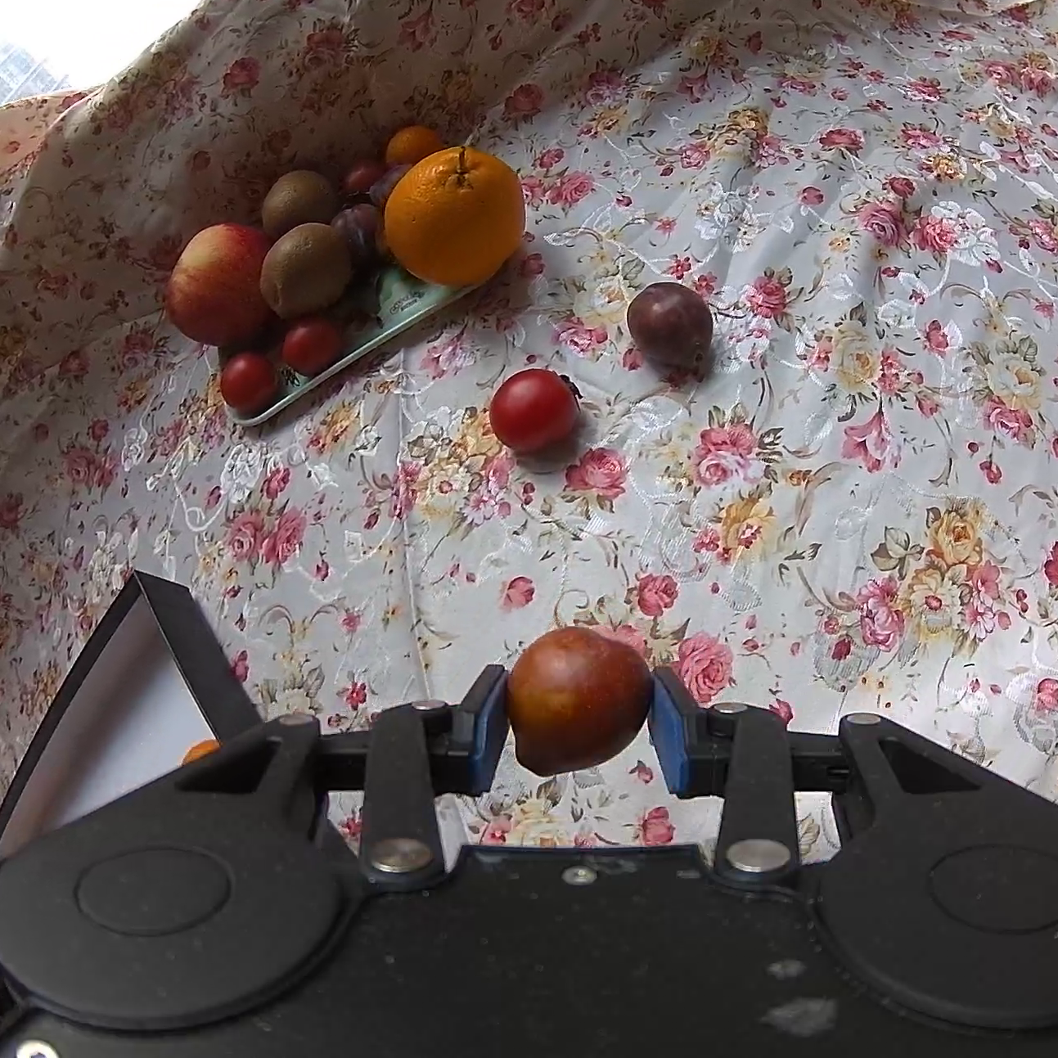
If a sheet were pulled sideways across the picture so it covered the red tomato at [532, 409] before the apple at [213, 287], which side would it come from, right or left?
Answer:
Right.
Tap the apple on its side nearest the red tomato at [532, 409]. Does it scoot left or right as the camera sees it?
Answer:
Left.
